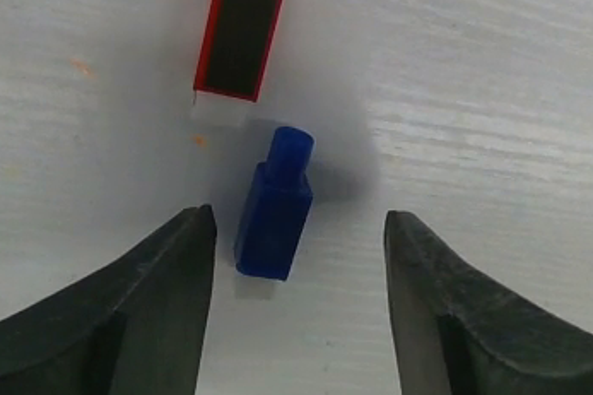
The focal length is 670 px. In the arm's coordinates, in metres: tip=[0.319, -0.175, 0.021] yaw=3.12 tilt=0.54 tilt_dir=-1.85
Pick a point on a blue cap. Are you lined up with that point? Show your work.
Blue cap: pixel (279, 199)
Going straight down, the gripper lands at: (298, 222)
Offset right in the image ~ -0.004 m
Offset up in the image ~ 0.008 m
Image right, in the arm's axes = (cos(yaw), sin(yaw)) = (cos(3.12), sin(3.12)) = (-1.000, 0.022)
Image up, in the arm's axes = (-sin(yaw), cos(yaw)) = (-0.022, -1.000)
Move = offset right * image right + offset up * image up = -0.004 * (-1.000, 0.022) + 0.008 * (-0.022, -1.000) = (0.004, -0.008) m
Target = tip + move = (0.319, -0.175) + (0.004, -0.008) = (0.323, -0.183) m
Length of the move = sqrt(0.004**2 + (-0.008)**2) = 0.009 m
Lined up (within 0.02 m)? 0.009 < 0.02, so yes
